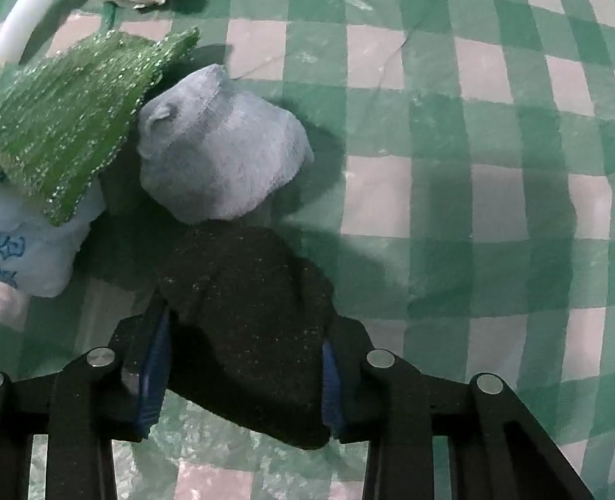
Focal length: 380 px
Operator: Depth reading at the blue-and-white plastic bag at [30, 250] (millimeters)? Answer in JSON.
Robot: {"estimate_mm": 106}
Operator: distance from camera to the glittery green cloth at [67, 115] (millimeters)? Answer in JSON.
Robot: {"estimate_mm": 103}
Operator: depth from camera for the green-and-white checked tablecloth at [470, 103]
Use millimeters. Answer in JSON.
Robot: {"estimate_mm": 159}
